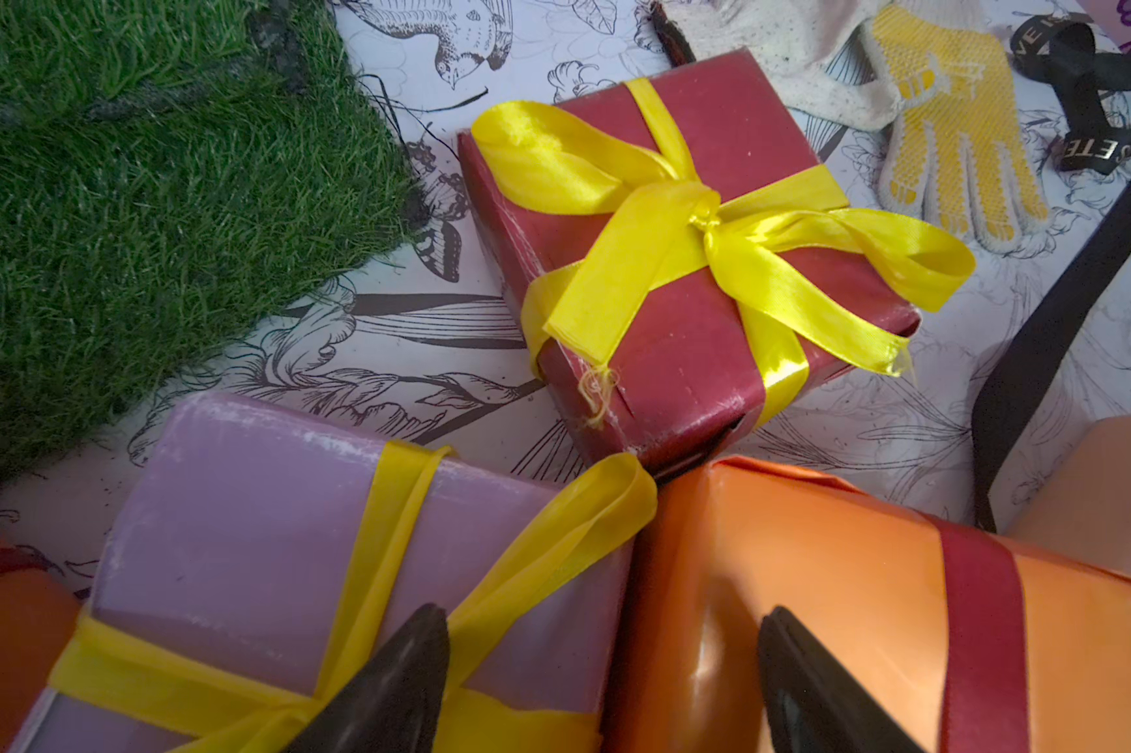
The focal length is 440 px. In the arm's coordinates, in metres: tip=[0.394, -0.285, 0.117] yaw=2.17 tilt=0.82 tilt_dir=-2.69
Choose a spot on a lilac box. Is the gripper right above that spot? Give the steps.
Lilac box: at (237, 514)
Going straight down, the gripper lands at: (591, 615)
Offset right in the picture ≈ -0.091 m
Offset up in the picture ≈ 0.023 m
Picture right, in the arm's axes = (cos(yaw), sin(yaw)) = (cos(2.17), sin(2.17)) = (-0.564, 0.826)
Picture up, in the arm's axes = (-sin(yaw), cos(yaw)) = (-0.826, -0.564)
Move = offset right * picture right + offset up * picture up = -0.091 * (-0.564, 0.826) + 0.023 * (-0.826, -0.564) = (0.032, -0.088) m
Goal = tip + move = (0.394, -0.285) + (0.032, -0.088) = (0.426, -0.373) m
Distance to move = sqrt(0.032^2 + (-0.088)^2) = 0.094 m
Lined up (within 0.02 m)? 0.094 >= 0.02, so no
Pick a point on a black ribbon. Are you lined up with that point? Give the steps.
Black ribbon: at (1089, 270)
Going straight down, the gripper lands at: (591, 615)
Offset right in the picture ≈ 0.345 m
Offset up in the picture ≈ 0.181 m
Picture right, in the arm's axes = (cos(yaw), sin(yaw)) = (cos(2.17), sin(2.17)) = (-0.564, 0.826)
Picture up, in the arm's axes = (-sin(yaw), cos(yaw)) = (-0.826, -0.564)
Move = offset right * picture right + offset up * picture up = 0.345 * (-0.564, 0.826) + 0.181 * (-0.826, -0.564) = (-0.344, 0.183) m
Goal = tip + move = (0.394, -0.285) + (-0.344, 0.183) = (0.050, -0.102) m
Distance to move = sqrt((-0.344)^2 + 0.183^2) = 0.390 m
Lined up (within 0.02 m)? 0.390 >= 0.02, so no
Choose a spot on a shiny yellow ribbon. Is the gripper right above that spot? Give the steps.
Shiny yellow ribbon: at (677, 230)
Going straight down, the gripper lands at: (591, 615)
Offset right in the picture ≈ 0.021 m
Offset up in the picture ≈ 0.100 m
Picture right, in the arm's axes = (cos(yaw), sin(yaw)) = (cos(2.17), sin(2.17)) = (-0.564, 0.826)
Picture up, in the arm's axes = (-sin(yaw), cos(yaw)) = (-0.826, -0.564)
Move = offset right * picture right + offset up * picture up = 0.021 * (-0.564, 0.826) + 0.100 * (-0.826, -0.564) = (-0.094, -0.039) m
Goal = tip + move = (0.394, -0.285) + (-0.094, -0.039) = (0.300, -0.324) m
Distance to move = sqrt((-0.094)^2 + (-0.039)^2) = 0.102 m
Lined up (within 0.02 m)? 0.102 >= 0.02, so no
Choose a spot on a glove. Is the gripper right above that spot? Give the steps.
Glove: at (954, 148)
Going straight down, the gripper lands at: (591, 615)
Offset right in the picture ≈ 0.256 m
Offset up in the picture ≈ 0.258 m
Picture right, in the arm's axes = (cos(yaw), sin(yaw)) = (cos(2.17), sin(2.17)) = (-0.564, 0.826)
Picture up, in the arm's axes = (-sin(yaw), cos(yaw)) = (-0.826, -0.564)
Move = offset right * picture right + offset up * picture up = 0.256 * (-0.564, 0.826) + 0.258 * (-0.826, -0.564) = (-0.357, 0.066) m
Goal = tip + move = (0.394, -0.285) + (-0.357, 0.066) = (0.037, -0.219) m
Distance to move = sqrt((-0.357)^2 + 0.066^2) = 0.363 m
Lined up (within 0.02 m)? 0.363 >= 0.02, so no
